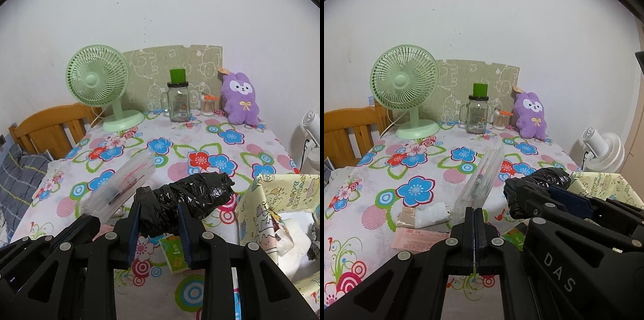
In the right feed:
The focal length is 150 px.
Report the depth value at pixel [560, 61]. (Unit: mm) 555
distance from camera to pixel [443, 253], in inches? 2.5
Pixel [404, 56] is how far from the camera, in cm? 30.4
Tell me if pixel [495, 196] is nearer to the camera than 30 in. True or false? true
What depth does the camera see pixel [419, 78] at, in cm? 35.2
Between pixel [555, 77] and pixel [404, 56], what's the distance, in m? 0.648
